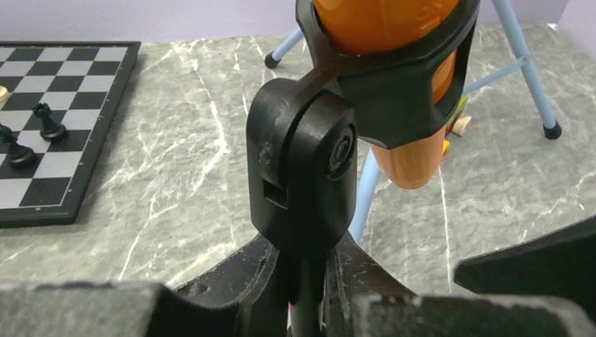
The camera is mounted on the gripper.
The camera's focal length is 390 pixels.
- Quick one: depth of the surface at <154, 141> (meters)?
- That's 0.462m.
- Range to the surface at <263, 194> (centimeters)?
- 9.3cm, roughly.
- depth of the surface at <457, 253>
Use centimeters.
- Its depth is about 36.0cm.
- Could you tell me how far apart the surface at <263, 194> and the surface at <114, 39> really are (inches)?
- I get 24.3in.
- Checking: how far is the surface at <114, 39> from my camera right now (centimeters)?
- Roughly 61.0cm from the viewpoint.
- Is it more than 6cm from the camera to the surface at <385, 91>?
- yes
